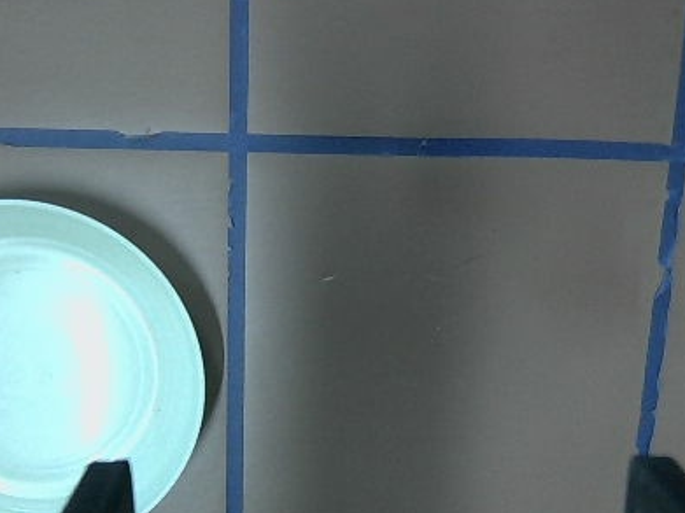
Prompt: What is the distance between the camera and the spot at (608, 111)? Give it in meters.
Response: Approximately 0.443 m.

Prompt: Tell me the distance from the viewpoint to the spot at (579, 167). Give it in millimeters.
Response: I'd estimate 447 mm.

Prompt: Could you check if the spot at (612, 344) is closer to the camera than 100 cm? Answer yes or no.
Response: Yes.

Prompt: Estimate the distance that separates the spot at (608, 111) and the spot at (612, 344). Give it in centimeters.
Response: Looks like 12.9 cm.

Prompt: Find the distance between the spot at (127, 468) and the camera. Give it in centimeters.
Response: The depth is 13.9 cm.

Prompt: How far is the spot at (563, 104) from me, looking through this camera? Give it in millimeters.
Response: It's 441 mm away.

